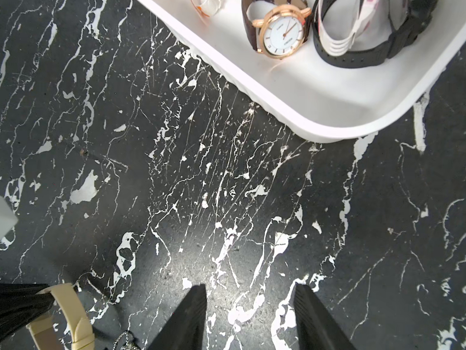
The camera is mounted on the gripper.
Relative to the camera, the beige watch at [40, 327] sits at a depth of 20 centimetres.
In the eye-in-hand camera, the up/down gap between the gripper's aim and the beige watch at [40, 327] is 12 centimetres down.
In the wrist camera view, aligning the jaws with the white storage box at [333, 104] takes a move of 7 centimetres to the right and 6 centimetres up.
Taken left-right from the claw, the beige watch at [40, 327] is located 21 centimetres to the left.
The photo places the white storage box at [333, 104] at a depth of 19 centimetres.
